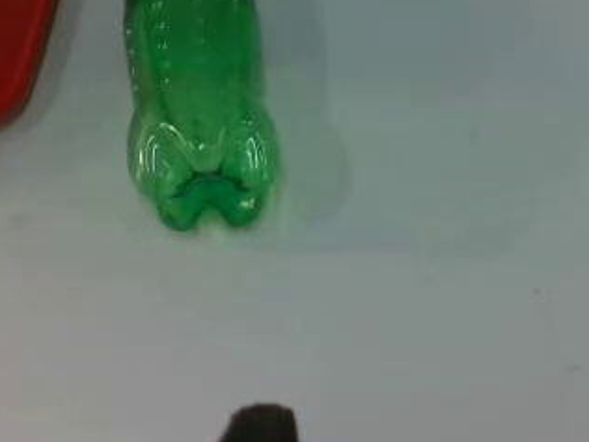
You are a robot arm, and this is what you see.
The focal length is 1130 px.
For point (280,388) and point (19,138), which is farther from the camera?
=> Point (19,138).
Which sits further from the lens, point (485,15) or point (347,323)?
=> I'd go with point (485,15).
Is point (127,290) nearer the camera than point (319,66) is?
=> Yes
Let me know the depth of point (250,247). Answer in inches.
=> The camera is 18.8 inches from point (250,247).
